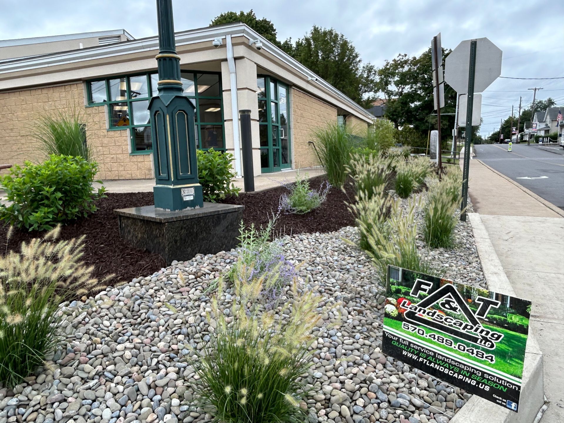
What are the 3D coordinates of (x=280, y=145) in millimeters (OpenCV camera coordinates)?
(-48, -1948, 10977)

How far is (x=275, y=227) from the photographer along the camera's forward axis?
4.28m

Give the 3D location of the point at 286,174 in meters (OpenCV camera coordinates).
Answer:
(0.12, -0.96, 9.52)

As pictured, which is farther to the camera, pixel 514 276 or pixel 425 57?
pixel 425 57

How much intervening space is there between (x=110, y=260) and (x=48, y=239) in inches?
33.5

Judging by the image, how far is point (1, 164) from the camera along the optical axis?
10930 millimetres

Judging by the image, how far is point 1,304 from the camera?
1722 mm

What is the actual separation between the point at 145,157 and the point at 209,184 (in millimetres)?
5926

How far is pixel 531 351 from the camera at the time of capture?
7.08ft

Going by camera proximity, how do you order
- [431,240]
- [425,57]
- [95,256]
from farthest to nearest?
[425,57] → [431,240] → [95,256]

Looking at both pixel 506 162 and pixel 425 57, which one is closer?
pixel 506 162

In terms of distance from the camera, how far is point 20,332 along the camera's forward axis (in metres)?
1.74

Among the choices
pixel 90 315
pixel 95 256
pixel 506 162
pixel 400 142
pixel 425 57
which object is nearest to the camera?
pixel 90 315

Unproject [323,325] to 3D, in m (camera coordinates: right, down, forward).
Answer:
(0.27, 0.74, 2.43)

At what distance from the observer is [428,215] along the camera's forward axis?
4270 mm

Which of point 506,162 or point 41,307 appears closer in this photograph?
point 41,307

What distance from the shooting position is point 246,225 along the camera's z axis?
161 inches

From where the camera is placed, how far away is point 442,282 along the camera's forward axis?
1.66 meters

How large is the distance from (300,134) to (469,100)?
25.5ft

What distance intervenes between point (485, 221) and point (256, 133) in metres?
5.30

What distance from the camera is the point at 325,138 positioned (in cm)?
655

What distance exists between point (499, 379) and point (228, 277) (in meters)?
1.85

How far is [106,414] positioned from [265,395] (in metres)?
0.75
